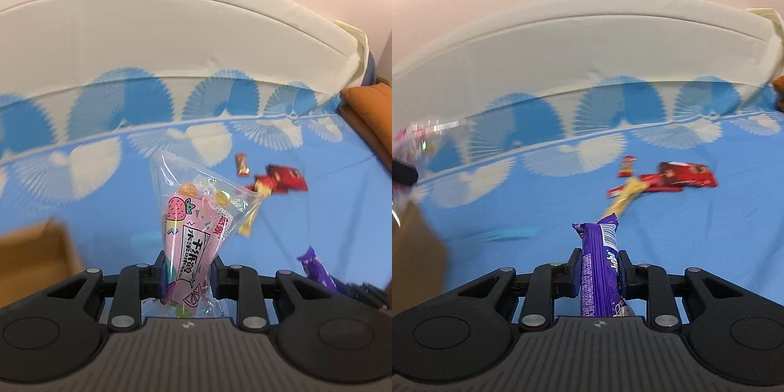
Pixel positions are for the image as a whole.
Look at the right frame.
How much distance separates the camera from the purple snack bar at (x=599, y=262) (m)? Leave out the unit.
0.122
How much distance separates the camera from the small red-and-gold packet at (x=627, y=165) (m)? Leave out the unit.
0.476
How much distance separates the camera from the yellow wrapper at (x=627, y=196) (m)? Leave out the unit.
0.376
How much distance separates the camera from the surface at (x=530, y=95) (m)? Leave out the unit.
0.546
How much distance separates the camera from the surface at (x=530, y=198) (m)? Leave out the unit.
0.455
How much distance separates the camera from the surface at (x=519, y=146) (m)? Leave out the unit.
0.600
